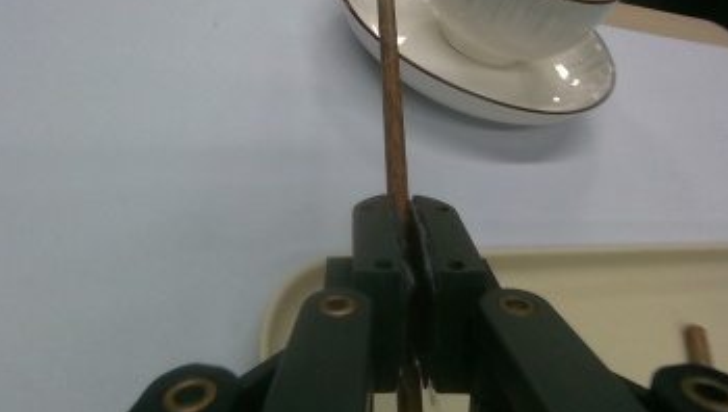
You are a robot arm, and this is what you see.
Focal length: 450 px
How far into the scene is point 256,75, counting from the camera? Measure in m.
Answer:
0.23 metres.
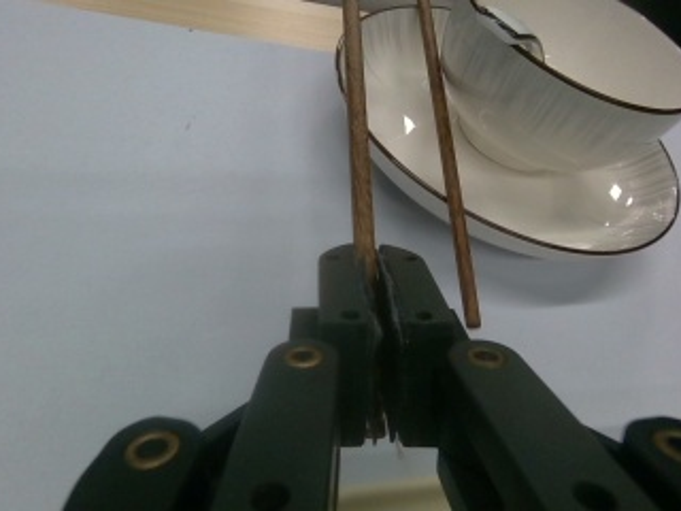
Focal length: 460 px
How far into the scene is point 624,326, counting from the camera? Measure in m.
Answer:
0.21 metres.
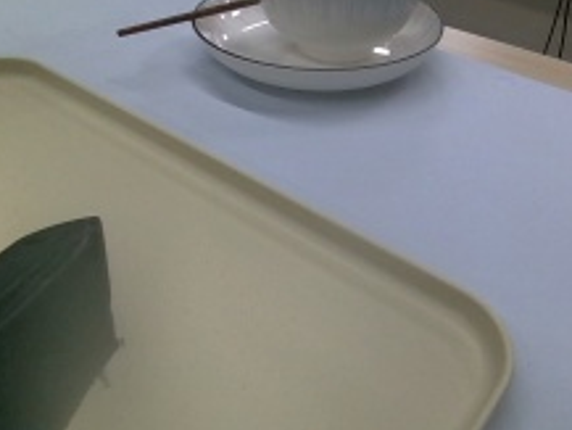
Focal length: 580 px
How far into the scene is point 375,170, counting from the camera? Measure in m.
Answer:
0.31 metres.
